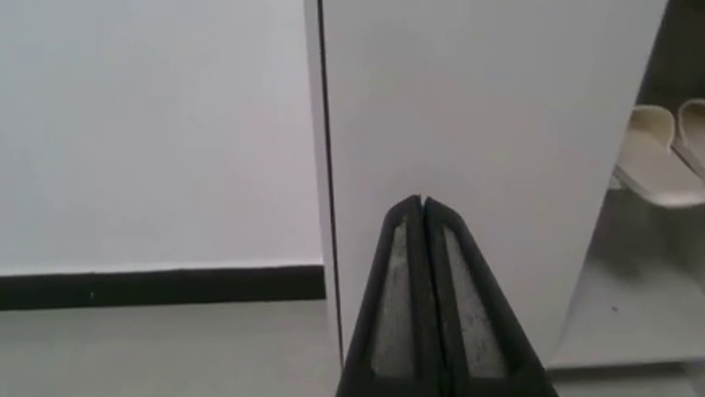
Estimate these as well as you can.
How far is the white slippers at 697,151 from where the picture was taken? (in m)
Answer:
about 0.622 m
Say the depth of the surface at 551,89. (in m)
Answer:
about 0.456 m
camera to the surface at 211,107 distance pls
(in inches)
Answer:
about 30.9 in
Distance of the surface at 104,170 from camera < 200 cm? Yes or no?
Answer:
yes
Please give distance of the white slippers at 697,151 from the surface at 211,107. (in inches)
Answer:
about 25.2 in
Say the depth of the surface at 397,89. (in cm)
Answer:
about 44.5 cm
